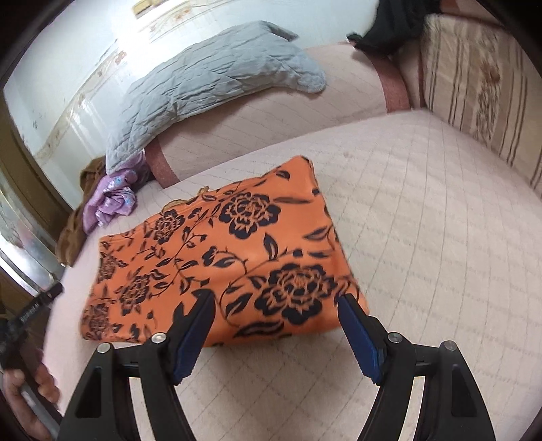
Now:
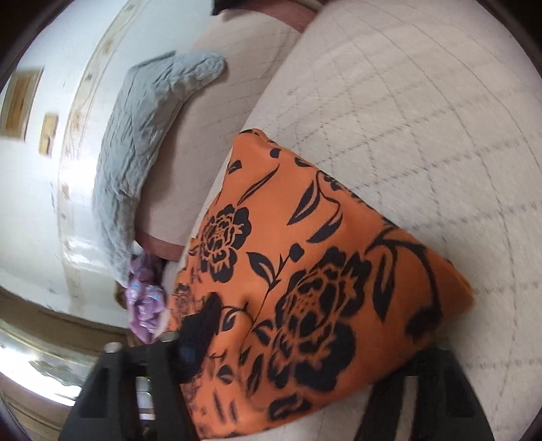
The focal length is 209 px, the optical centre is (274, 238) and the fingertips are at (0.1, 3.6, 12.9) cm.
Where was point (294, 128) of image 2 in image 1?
[332, 182]
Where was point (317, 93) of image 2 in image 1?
[361, 175]
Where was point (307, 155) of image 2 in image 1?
[327, 205]
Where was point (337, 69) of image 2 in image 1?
[383, 172]
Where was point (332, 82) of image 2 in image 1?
[374, 177]
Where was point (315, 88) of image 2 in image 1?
[362, 169]
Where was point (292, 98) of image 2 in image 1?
[344, 160]
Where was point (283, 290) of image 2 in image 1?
[279, 267]
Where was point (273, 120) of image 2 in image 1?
[322, 162]
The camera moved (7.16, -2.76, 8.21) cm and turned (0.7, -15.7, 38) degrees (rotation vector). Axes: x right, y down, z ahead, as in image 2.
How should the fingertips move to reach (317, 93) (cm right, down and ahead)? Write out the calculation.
Same point in image 1: (361, 175)
Lens distortion: too large to triangulate
Depth by eye ≈ 19.1 cm
Right of the camera ≈ 4.9 cm
Down from the camera ≈ -16.4 cm
From the fingertips = (right, down, depth) - fingertips = (4.9, -16.4, 19.1) - (0.1, 3.6, 12.9) = (4.8, -20.0, 6.2) cm
Would the fingertips close on that exact spot? no
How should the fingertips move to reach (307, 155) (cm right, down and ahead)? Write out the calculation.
Same point in image 1: (327, 205)
Lens distortion: small
With the camera's turn undone = (327, 205) rotated by (-0.7, 15.7, -38) degrees = (354, 157)
Shift in x = 354 - 307 = 47 px
Pixels from centre = 354 - 274 = 80 px
Depth = (focal length × move right - pixels from centre × move ahead) / shift = (209 × 7.16 - 80 × 8.21) / 47 = (1496.44 - 656.8) / 47 = 839.64 / 47 = 17.9 cm
Right of the camera ≈ 3.0 cm
Down from the camera ≈ -7.6 cm
From the fingertips = (right, down, depth) - fingertips = (3.0, -7.6, 17.9) - (0.1, 3.6, 12.9) = (2.9, -11.2, 5.0) cm
Would the fingertips close on that exact spot? no
